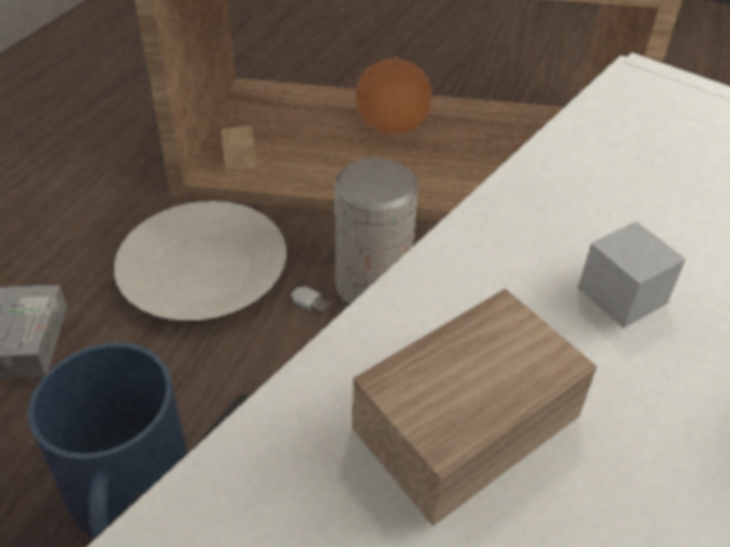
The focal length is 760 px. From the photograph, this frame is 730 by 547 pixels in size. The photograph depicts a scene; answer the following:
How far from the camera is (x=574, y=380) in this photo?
21.8cm

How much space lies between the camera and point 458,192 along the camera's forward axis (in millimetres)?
761

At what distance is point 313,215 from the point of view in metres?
0.754

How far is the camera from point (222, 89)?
2.805 feet

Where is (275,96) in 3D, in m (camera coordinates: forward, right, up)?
(0.876, -0.104, 0.208)

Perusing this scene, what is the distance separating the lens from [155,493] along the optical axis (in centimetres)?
21.9

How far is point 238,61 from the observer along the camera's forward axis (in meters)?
0.959

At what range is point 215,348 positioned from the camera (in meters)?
0.636

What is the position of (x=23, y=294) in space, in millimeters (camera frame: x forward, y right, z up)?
(634, -280, -15)

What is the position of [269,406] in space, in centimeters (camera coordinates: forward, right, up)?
(23.9, -2.9, -4.0)

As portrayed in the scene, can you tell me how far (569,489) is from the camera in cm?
22.2

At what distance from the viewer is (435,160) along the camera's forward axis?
79.7 cm
